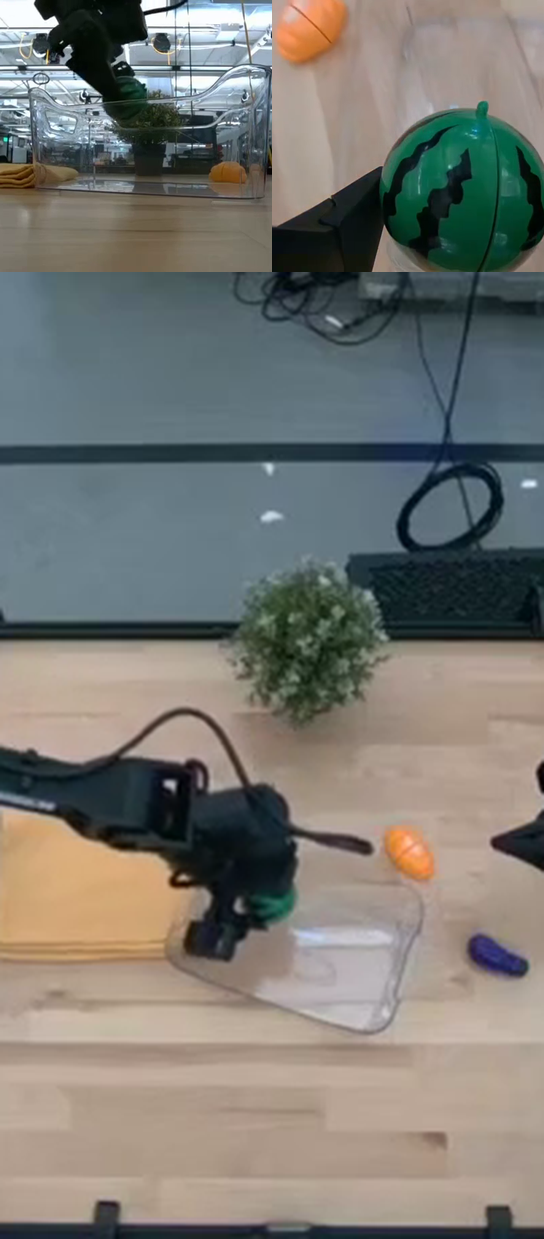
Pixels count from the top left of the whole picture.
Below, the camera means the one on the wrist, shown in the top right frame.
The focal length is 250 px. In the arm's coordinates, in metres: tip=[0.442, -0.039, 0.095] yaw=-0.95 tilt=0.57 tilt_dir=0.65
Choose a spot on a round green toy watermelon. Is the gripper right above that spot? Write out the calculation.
Round green toy watermelon: at (464, 188)
Going straight down, the gripper lands at: (464, 180)
Gap right in the picture ≈ -0.003 m
Gap up in the picture ≈ -0.004 m
Picture right, in the arm's axes = (cos(yaw), sin(yaw)) = (cos(-0.95), sin(-0.95)) = (0.582, -0.813)
Picture up, in the arm's axes = (-sin(yaw), cos(yaw)) = (0.813, 0.582)
Move = gap right × picture right + gap up × picture up = -0.003 × (0.582, -0.813) + (-0.004) × (0.813, 0.582) = (-0.005, 0.000) m
New position = tip + move = (0.442, -0.039) + (-0.005, 0.000) = (0.437, -0.039) m
Distance to move = √((-0.005)² + 0.000²) = 0.005 m
Lined up (within 0.02 m)? 0.005 < 0.02, so yes
